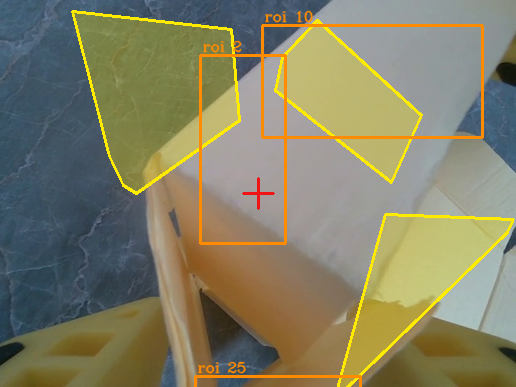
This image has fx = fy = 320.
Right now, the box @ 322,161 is 4.8 centimetres from the gripper tips.
